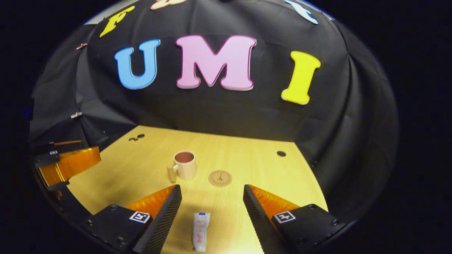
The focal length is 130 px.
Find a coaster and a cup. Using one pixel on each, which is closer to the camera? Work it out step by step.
Coaster: pixel (219, 178), depth ≈ 43.3 cm
Cup: pixel (185, 165), depth ≈ 38.9 cm
Compare the depths: 38.9 < 43.3
Closer: cup
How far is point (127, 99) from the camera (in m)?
0.657
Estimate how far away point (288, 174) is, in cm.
41.4
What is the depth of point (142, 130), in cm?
78.1
